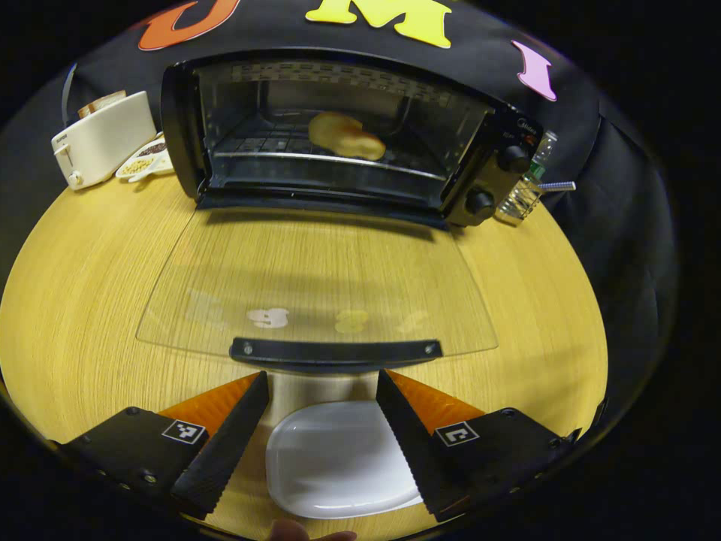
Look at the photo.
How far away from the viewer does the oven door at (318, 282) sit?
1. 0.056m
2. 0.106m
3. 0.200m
3
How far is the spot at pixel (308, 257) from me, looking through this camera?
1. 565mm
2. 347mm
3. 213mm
3
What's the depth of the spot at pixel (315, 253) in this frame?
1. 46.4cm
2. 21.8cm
2
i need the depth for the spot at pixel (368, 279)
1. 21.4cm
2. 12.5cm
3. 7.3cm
1
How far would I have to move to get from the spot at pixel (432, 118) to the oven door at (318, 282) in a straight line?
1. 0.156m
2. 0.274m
2
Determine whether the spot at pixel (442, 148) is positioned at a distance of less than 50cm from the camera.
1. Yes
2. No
1
